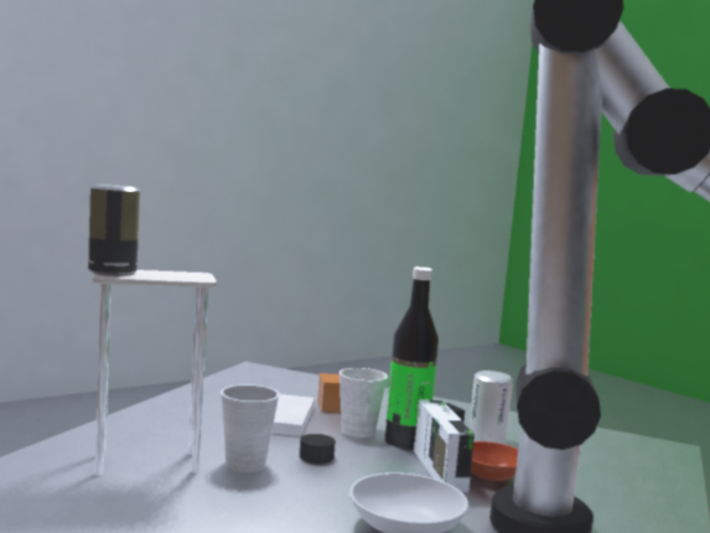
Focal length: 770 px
(1) Range to the bowl at pixel [493, 456]? Report lengths in meters.
Solution: The z-distance from the camera to the bowl at pixel [493, 456] is 1.231 metres.
(2) Say which is nearer to the lens: the spot at pixel [607, 440] or the can at pixel [113, 229].
Solution: Looking at the spot at pixel [607, 440] and the can at pixel [113, 229], the camera sits closer to the can at pixel [113, 229].
(3) Say the depth of the spot at pixel [533, 482]. Report lengths in meters.
Solution: From the viewpoint of this photo, the spot at pixel [533, 482] is 0.979 metres away.
(4) Measured from the camera, is the spot at pixel [96, 274] farther than the spot at pixel [119, 435]?
Solution: No
